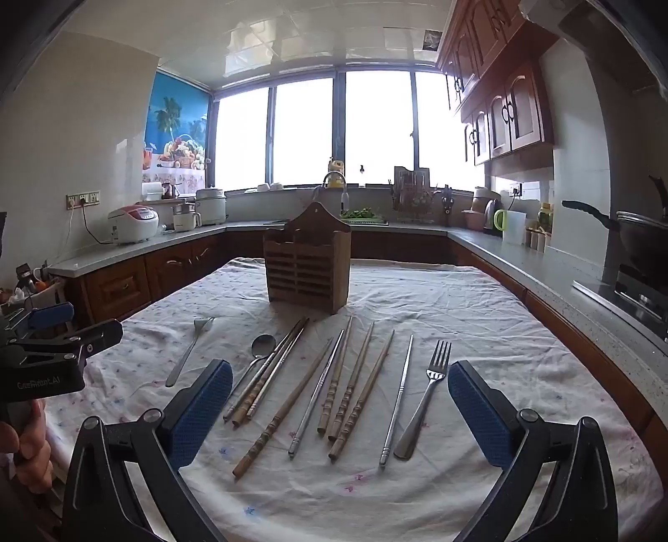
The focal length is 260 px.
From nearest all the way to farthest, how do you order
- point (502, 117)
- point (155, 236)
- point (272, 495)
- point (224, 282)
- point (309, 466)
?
point (272, 495) → point (309, 466) → point (224, 282) → point (502, 117) → point (155, 236)

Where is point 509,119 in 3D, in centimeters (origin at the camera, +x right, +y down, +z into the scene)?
(82.3, -81.3, 84.5)

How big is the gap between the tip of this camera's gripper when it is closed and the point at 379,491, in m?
0.11

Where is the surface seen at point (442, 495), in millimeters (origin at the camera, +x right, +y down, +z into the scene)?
(72, 148, 124)

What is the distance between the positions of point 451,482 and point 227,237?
1.76 m

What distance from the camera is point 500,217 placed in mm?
1023

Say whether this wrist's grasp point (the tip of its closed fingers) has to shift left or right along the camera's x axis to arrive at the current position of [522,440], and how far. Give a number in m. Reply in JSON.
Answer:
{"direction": "right", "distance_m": 0.051}

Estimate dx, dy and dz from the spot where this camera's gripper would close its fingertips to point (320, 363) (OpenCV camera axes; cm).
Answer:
(-2.4, 5.5, 16.7)

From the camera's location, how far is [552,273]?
0.51 m

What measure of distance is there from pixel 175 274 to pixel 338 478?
1377mm

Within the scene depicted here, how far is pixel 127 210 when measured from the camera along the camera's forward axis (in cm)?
99.3

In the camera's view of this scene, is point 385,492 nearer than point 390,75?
Yes

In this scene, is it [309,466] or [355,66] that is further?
[355,66]

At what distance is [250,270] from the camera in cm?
68.7

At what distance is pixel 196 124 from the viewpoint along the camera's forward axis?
1836 millimetres

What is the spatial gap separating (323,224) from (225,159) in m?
2.37

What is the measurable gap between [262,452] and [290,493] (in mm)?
46

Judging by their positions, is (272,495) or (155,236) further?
(155,236)

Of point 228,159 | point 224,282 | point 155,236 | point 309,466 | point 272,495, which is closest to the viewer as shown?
point 272,495

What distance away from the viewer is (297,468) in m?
0.15

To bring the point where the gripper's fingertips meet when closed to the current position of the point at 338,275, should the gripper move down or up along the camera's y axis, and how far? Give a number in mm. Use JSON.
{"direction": "up", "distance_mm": 54}

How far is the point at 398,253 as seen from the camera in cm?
143.9

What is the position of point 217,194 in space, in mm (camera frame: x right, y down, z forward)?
(-969, -730, 1791)

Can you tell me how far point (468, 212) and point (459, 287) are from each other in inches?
51.38

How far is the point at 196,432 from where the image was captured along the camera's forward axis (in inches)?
2.59

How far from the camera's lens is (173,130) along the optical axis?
5.130ft

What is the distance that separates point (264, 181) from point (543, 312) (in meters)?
2.34
